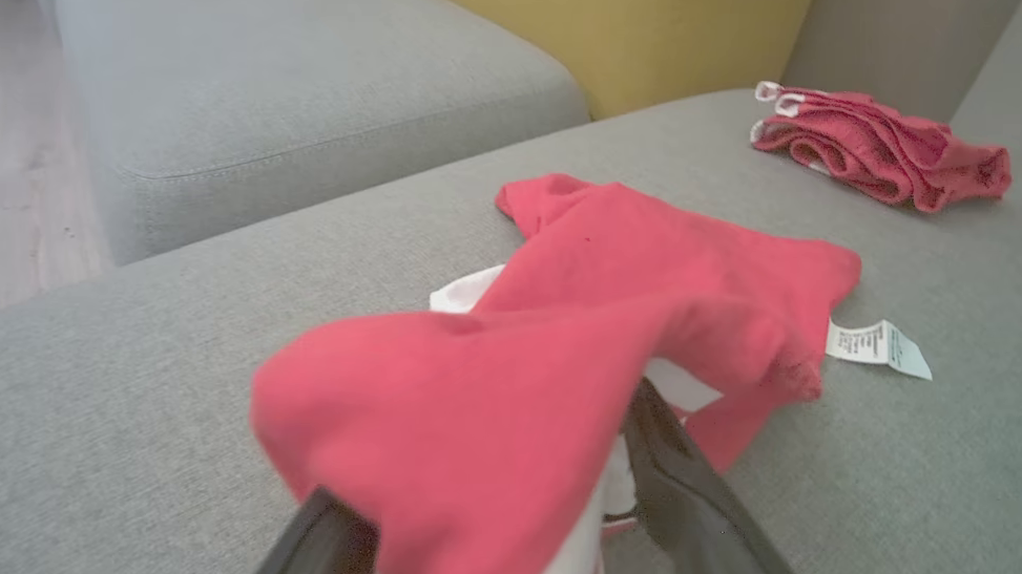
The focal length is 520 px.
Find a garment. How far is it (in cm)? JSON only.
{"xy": [896, 154], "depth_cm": 35.7}
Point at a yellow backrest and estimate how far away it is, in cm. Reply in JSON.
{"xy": [667, 21], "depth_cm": 60.9}
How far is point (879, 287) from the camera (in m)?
0.306
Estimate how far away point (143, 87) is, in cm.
52.6
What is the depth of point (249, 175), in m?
0.477
